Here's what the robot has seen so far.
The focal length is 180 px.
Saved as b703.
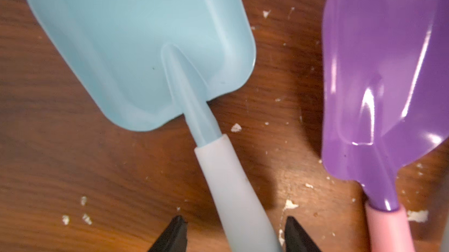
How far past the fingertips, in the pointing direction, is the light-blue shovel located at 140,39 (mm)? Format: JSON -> {"result_mm": 29}
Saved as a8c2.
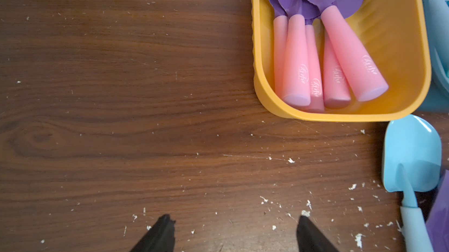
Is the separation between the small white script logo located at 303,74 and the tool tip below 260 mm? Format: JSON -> {"result": true}
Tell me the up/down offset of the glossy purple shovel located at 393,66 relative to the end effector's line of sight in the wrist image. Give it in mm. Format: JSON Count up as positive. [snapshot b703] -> {"up_mm": 66}
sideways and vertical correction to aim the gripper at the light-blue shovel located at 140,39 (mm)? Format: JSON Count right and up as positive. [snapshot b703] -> {"right_mm": -43, "up_mm": 77}
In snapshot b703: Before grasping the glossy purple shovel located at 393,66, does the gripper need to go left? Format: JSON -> {"result": false}
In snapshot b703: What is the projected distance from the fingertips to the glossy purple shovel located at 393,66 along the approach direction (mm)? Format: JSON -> {"result_mm": 24}
